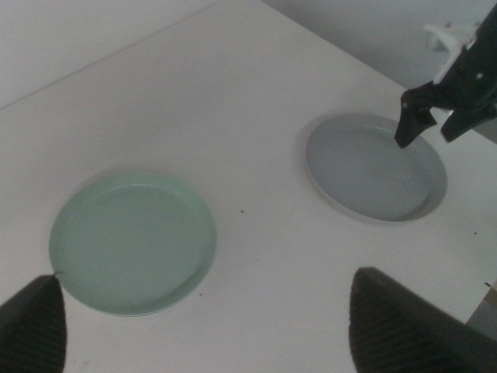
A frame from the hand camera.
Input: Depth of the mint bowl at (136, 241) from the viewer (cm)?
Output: 54.6cm.
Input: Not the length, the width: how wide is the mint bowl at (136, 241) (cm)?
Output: 18.8cm.
